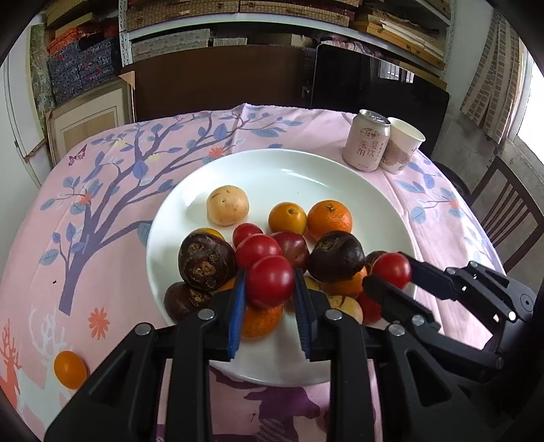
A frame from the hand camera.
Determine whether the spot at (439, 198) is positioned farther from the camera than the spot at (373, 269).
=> Yes
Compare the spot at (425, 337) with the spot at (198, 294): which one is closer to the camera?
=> The spot at (425, 337)
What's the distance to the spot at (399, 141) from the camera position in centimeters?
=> 26.8 centimetres
